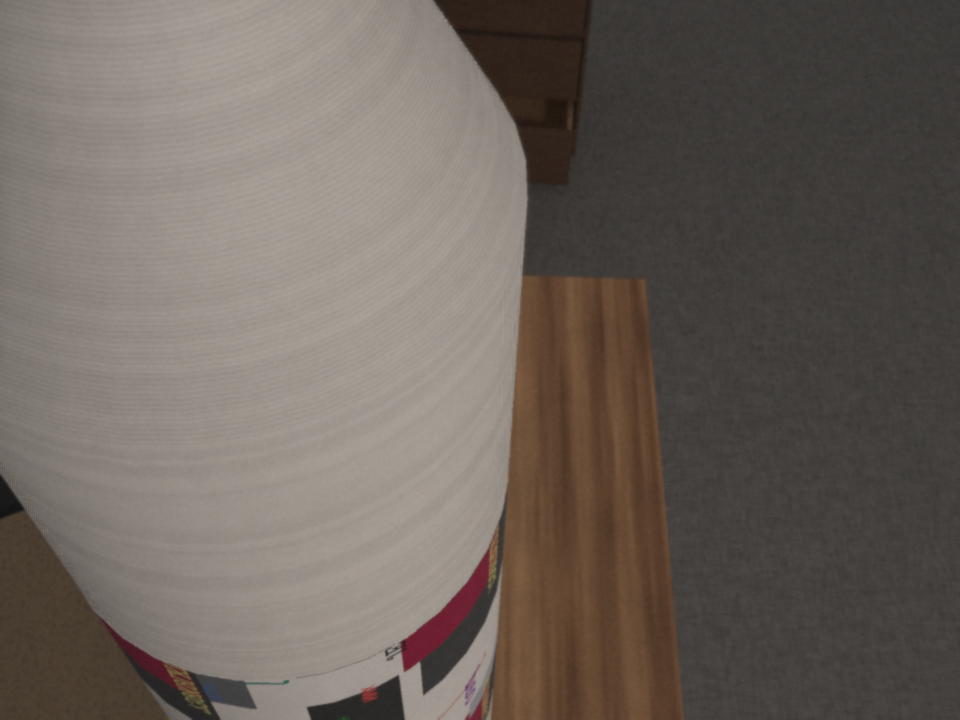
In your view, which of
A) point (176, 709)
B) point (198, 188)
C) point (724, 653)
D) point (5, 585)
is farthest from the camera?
point (724, 653)

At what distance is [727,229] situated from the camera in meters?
1.753

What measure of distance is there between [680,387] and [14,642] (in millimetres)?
1300

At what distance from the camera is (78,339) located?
11.7cm

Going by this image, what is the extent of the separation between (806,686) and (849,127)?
1.045m

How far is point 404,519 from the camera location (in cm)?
15.6

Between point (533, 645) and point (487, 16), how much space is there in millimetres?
1415

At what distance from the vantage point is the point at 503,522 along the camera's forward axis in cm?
21.6

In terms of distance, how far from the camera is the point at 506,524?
0.376m

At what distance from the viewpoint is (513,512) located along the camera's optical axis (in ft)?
1.244

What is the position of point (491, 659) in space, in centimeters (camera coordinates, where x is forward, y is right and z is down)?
(26.4, 0.3, 7.4)

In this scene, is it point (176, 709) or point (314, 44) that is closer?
point (314, 44)

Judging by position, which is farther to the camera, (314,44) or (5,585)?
(5,585)

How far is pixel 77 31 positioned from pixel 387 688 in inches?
5.51

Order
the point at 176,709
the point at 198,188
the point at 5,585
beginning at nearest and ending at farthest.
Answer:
the point at 198,188
the point at 176,709
the point at 5,585

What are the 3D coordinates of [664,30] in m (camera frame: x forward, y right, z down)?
(2.062, 0.357, -0.637)

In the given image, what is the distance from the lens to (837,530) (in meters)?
1.430

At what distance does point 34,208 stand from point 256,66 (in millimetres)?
28

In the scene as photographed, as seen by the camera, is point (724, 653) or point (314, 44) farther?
point (724, 653)

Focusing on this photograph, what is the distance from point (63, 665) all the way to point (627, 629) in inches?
7.18

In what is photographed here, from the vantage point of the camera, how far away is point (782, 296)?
167.0cm

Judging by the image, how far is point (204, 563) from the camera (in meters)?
0.148

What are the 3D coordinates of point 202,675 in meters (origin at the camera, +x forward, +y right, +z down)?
(0.186, -0.048, 0.055)
